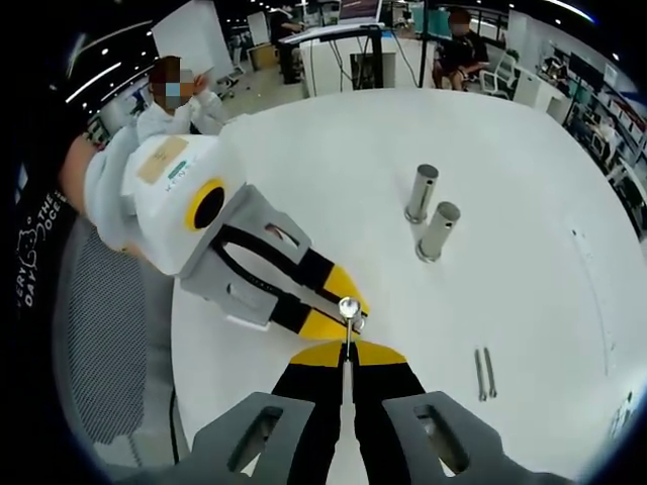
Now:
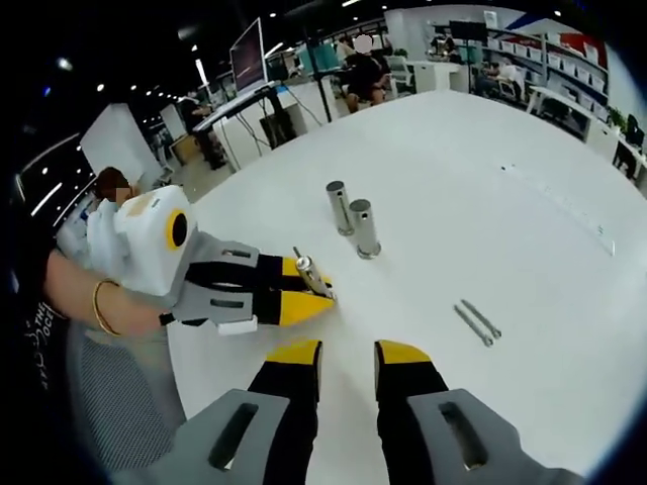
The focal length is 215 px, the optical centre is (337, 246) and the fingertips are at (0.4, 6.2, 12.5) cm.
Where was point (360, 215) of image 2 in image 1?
[444, 223]
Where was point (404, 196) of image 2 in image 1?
[481, 208]
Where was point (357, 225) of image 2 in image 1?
[432, 225]
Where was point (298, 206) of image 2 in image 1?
[371, 165]
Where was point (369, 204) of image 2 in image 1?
[458, 214]
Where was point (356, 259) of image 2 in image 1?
[412, 255]
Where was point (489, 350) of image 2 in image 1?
[481, 404]
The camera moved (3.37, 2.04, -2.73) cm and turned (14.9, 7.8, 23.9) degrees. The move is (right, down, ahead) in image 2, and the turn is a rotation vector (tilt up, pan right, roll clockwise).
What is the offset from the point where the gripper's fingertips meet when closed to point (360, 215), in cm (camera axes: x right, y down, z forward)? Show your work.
Same point in image 1: (444, 223)
Lens distortion: too large to triangulate
Estimated depth ~ 18.5 cm
Right of the camera = (x - centre x) * depth / focal length = (360 - 337) * 18.5 / 215 = 2.0 cm
Down from the camera = (y - centre y) * depth / focal length = (215 - 246) * 18.5 / 215 = -2.7 cm
From the fingertips = (right, down, depth) - fingertips = (2.0, -2.7, 18.5) - (0.4, 6.2, 12.5) = (1.6, -8.9, 6.0) cm
If I closed now, would that point be between the fingertips? no
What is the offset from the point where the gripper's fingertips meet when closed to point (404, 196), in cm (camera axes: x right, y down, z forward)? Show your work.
Same point in image 1: (481, 208)
Lens distortion: too large to triangulate
Estimated depth ~ 27.9 cm
Right of the camera ~ 9.3 cm
Down from the camera ~ -6.9 cm
From the fingertips = (right, down, depth) - fingertips = (9.3, -6.9, 27.9) - (0.4, 6.2, 12.5) = (8.9, -13.1, 15.4) cm
If I closed now, would that point be between the fingertips? no
